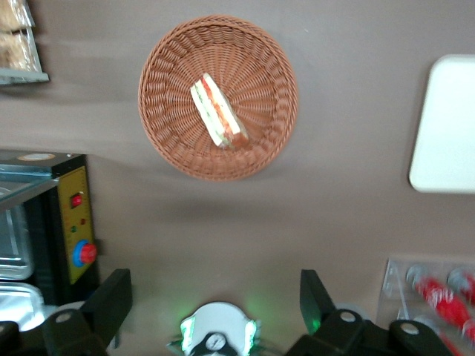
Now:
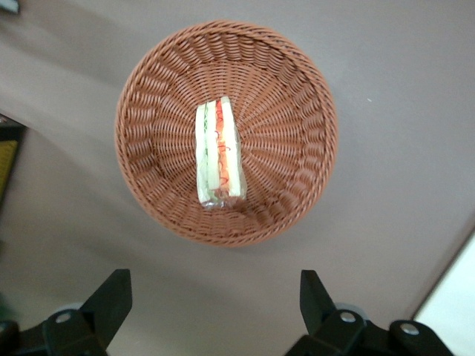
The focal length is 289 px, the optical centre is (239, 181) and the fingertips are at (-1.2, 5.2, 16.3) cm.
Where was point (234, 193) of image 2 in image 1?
[236, 131]
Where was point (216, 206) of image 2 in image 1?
[228, 145]
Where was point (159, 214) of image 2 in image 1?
[196, 172]
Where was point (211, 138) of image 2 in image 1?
[208, 104]
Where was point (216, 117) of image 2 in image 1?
[205, 89]
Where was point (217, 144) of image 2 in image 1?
[212, 106]
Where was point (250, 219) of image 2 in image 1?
[258, 151]
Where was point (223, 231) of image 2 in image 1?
[243, 166]
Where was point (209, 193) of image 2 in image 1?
[220, 137]
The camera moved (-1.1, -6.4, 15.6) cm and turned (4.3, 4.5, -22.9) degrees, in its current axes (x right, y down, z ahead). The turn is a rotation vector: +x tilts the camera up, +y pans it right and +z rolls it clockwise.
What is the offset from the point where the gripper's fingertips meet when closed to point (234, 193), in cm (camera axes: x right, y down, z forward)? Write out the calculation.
Match in image 1: (236, 131)
Lens distortion: small
With the camera's turn undone = (236, 131) rotated by (-4.3, -4.5, 22.9) degrees = (229, 151)
Parallax in y = 151 - 193 = -42 px
Pixels from centre = 151 - 181 = -30 px
Depth = (focal length · move down - pixels from centre · move ahead) / parallax = (289 · (-6.4) - (-30) · 15.6) / (-42) = (-1849.6 - (-468)) / (-42) = -1381.6 / (-42) = 32.9 cm
Right of the camera = (x - centre x) · depth / focal length = (234 - 239) · 32.9 / 289 = -0.6 cm
Down from the camera = (y - centre y) · depth / focal length = (193 - 181) · 32.9 / 289 = 1.4 cm
Offset = (right, down, depth) - fingertips = (-0.6, 1.4, 32.9) - (-1.2, 5.2, 16.3) = (0.6, -3.8, 16.6) cm
If I closed now, would that point be between the fingertips? no
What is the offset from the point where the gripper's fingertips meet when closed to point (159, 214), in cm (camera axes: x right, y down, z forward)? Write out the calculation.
Match in image 1: (196, 172)
Lens distortion: small
With the camera's turn undone = (196, 172) rotated by (-4.3, -4.5, 22.9) degrees = (176, 172)
Parallax in y = 172 - 214 = -42 px
Pixels from centre = 172 - 181 = -9 px
Depth = (focal length · move down - pixels from centre · move ahead) / parallax = (289 · (-6.4) - (-9) · 15.6) / (-42) = (-1849.6 - (-140.4)) / (-42) = -1709.2 / (-42) = 40.7 cm
Right of the camera = (x - centre x) · depth / focal length = (159 - 239) · 40.7 / 289 = -11.3 cm
Down from the camera = (y - centre y) · depth / focal length = (214 - 181) · 40.7 / 289 = 4.6 cm
Offset = (right, down, depth) - fingertips = (-11.3, 4.6, 40.7) - (-1.2, 5.2, 16.3) = (-10.1, -0.6, 24.4) cm
If I closed now, would that point be between the fingertips? no
